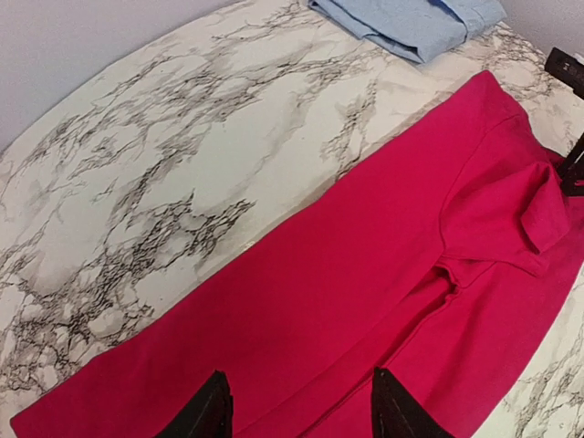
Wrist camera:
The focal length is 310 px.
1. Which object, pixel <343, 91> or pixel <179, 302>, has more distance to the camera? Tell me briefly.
Pixel <343, 91>, by depth.
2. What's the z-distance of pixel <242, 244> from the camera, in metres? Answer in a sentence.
It's roughly 0.242 m from the lens.
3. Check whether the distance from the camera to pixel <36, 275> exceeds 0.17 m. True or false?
true
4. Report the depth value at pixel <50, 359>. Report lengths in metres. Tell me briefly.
Looks like 0.202 m.
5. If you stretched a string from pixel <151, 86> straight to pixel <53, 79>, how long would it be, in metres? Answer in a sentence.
I get 0.161 m.
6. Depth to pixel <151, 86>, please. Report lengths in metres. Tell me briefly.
0.319 m, roughly.
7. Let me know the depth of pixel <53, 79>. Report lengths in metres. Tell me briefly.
Somewhere near 0.297 m.
